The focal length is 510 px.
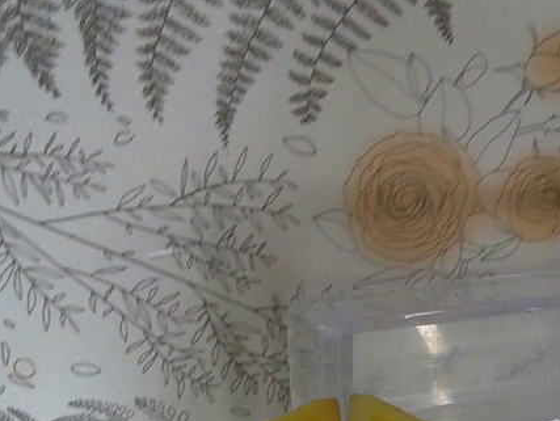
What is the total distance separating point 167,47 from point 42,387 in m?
0.103

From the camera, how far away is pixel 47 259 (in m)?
0.146

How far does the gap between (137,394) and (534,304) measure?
126mm

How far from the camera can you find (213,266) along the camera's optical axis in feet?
0.489

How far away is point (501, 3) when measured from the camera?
13.7cm

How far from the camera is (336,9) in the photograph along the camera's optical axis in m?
0.136

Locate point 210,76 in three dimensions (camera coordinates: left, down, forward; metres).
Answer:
(0.018, -0.035, 0.138)

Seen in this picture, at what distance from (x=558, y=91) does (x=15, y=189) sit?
6.04 inches

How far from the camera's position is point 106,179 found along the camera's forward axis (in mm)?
143

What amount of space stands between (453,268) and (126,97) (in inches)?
4.13

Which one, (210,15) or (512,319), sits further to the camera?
(512,319)

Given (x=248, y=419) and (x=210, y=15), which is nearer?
(x=210, y=15)

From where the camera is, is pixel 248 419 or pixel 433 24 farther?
pixel 248 419

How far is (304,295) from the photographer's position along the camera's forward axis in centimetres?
15.2

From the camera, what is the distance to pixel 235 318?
153 millimetres

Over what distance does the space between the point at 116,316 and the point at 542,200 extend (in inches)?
5.19

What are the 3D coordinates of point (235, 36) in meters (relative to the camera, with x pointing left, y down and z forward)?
(0.011, -0.045, 0.137)

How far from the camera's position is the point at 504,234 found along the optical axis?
151 millimetres

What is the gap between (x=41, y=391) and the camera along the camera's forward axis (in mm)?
154

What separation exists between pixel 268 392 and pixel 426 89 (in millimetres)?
103

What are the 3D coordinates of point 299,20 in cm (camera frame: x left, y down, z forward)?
(-0.6, -5.0, 13.6)
